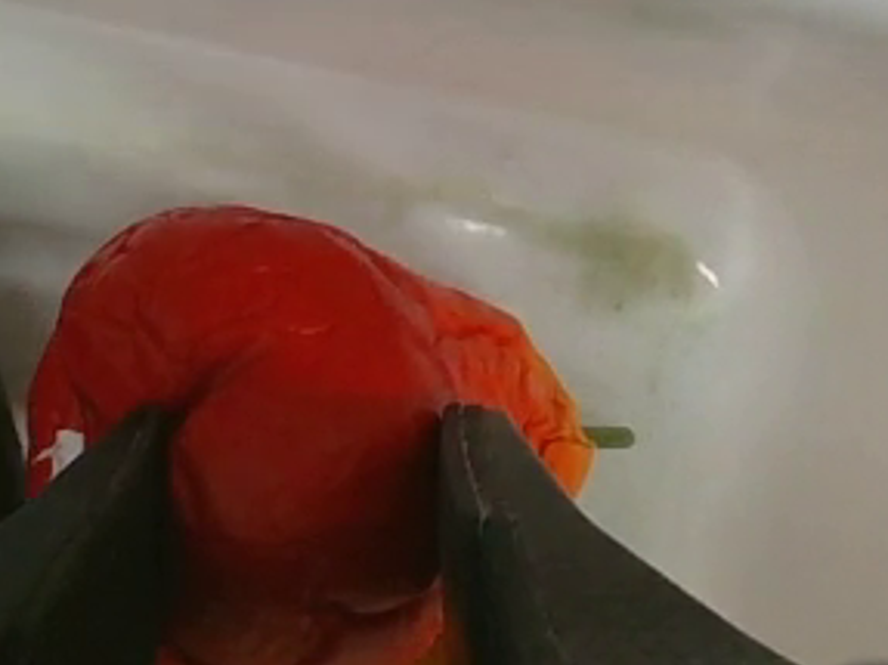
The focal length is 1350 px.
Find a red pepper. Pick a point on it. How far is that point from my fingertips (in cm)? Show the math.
Where the fingertips would meet: at (305, 434), depth ~ 14.9 cm
Red pepper: at (245, 320), depth ~ 13.8 cm
Ahead = object depth - fingertip depth = 13.8 - 14.9 = -1.1 cm
Right of the fingertips ~ -0.6 cm
Down from the fingertips ~ -1.3 cm
Total distance = sqrt(ahead**2 + right**2 + down**2) = sqrt((-1.1)**2 + (-0.6)**2 + (-1.3)**2) = 1.8 cm
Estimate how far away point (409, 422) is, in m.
0.136
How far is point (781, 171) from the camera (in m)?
0.209
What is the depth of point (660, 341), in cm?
21.9
